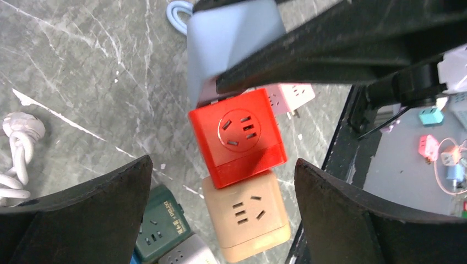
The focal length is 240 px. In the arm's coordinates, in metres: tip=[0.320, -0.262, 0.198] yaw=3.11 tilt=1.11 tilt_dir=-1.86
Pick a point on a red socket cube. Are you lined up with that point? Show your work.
Red socket cube: at (235, 128)
Where the gripper would land if it went straight down: (211, 162)
Error right in the picture ≈ 0.014 m
Error up in the picture ≈ 0.023 m
Picture right, in the arm's axes = (cos(yaw), sin(yaw)) = (cos(3.11), sin(3.11)) = (-1.000, 0.032)
Picture up, in the arm's axes = (-sin(yaw), cos(yaw)) = (-0.032, -1.000)
Move = error right × picture right + error up × picture up = 0.014 × (-1.000, 0.032) + 0.023 × (-0.032, -1.000) = (-0.015, -0.023) m
Goal = tip + move = (0.320, -0.262) + (-0.015, -0.023) = (0.305, -0.285) m
Length of the move = √((-0.015)² + (-0.023)²) = 0.027 m
Lined up (within 0.02 m)? 0.027 ≥ 0.02, so no
